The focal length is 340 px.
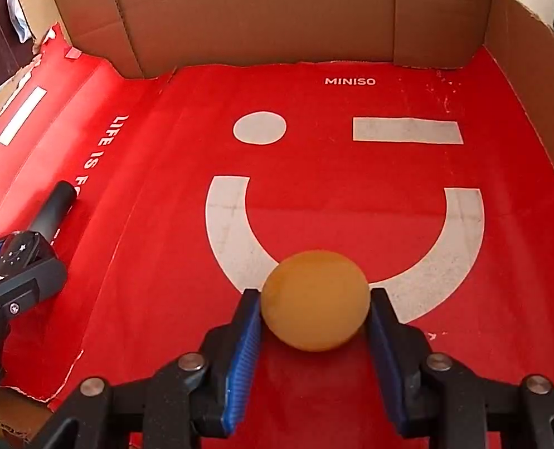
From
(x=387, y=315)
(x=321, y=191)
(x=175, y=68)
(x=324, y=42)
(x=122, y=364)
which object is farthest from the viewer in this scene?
(x=175, y=68)

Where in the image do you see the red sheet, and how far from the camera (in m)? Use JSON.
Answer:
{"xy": [508, 299], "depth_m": 0.113}

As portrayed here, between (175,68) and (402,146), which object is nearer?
(402,146)

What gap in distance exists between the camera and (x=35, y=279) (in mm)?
133

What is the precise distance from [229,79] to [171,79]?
5.1cm

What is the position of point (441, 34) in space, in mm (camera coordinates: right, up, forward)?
(111, 132, 189)

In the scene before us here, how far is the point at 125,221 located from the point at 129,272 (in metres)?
0.032

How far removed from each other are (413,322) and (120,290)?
128 millimetres

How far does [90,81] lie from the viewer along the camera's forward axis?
0.790 ft

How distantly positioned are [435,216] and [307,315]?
80mm

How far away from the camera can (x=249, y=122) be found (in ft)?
0.666

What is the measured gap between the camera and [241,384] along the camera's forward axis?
0.272ft

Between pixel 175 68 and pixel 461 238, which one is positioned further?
pixel 175 68

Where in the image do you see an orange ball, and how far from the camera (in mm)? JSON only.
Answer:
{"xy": [315, 302], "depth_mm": 111}

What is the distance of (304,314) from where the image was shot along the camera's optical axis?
11.1 centimetres

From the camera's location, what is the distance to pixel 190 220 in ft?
0.536

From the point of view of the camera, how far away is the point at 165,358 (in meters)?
0.126

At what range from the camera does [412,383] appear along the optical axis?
0.228 ft

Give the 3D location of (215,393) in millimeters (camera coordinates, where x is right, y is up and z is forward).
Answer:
(-15, -39, 72)
